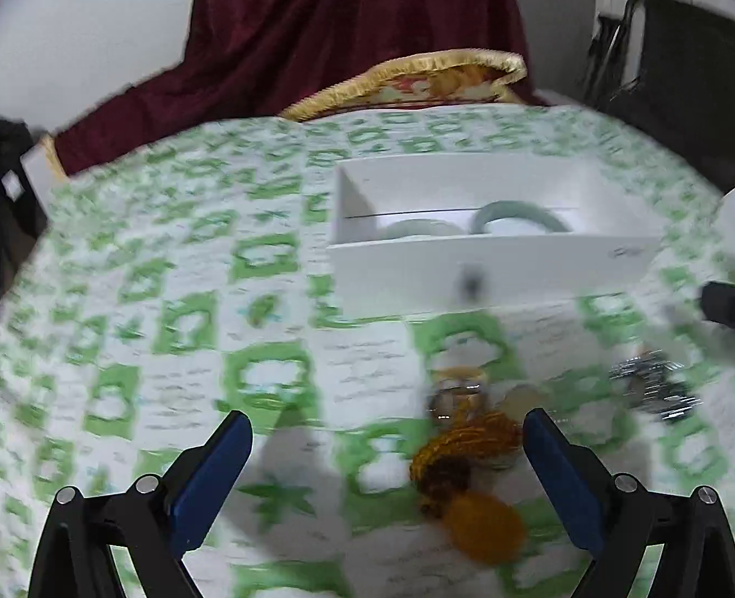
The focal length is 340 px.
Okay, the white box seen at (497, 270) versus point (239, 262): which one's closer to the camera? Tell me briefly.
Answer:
Pretty sure it's the white box seen at (497, 270).
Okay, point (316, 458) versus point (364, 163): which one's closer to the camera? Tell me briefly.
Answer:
Pretty sure it's point (316, 458).
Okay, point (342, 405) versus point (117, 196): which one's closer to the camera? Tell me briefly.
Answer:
Pretty sure it's point (342, 405).
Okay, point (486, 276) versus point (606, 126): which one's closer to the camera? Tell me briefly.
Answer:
Pretty sure it's point (486, 276).
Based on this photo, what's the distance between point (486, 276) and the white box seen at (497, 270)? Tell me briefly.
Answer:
Around 0.2in.
